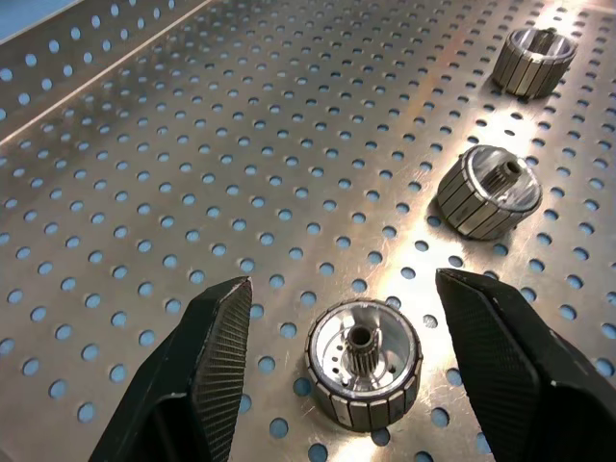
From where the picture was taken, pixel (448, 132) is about 0.21 meters away.
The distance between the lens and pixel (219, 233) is 0.17 meters.
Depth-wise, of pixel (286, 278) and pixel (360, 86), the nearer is pixel (286, 278).
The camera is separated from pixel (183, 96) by 0.23 meters.
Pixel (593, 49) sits 0.25 meters from the camera.
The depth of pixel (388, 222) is 0.17 meters.
